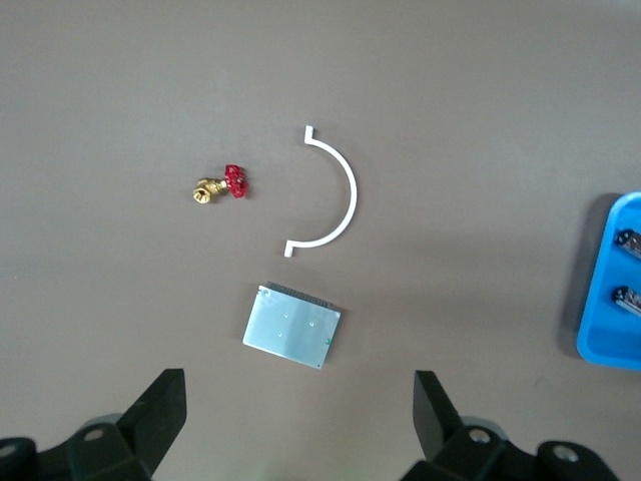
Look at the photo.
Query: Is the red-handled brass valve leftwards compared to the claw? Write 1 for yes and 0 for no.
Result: 1
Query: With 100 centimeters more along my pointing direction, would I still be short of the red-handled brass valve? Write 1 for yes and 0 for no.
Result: 0
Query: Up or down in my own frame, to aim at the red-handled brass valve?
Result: Up.
